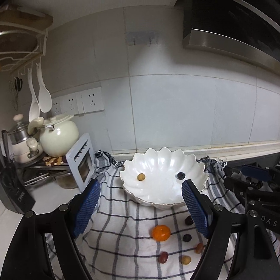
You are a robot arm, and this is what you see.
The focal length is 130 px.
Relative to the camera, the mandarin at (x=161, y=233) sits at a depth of 24.7 cm.
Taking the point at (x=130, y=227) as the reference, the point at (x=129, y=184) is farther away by 10.6 cm.
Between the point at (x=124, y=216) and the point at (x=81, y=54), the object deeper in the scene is the point at (x=81, y=54).
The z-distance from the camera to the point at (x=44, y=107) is 36.9 cm.
